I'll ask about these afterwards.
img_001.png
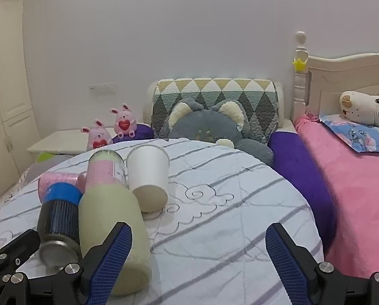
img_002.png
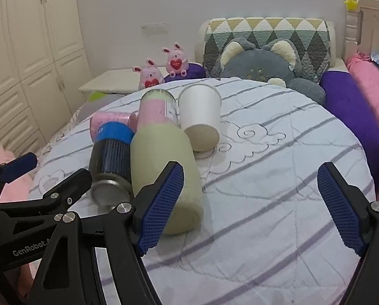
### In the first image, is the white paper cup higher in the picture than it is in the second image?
no

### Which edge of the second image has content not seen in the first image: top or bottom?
bottom

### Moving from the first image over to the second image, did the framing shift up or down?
down

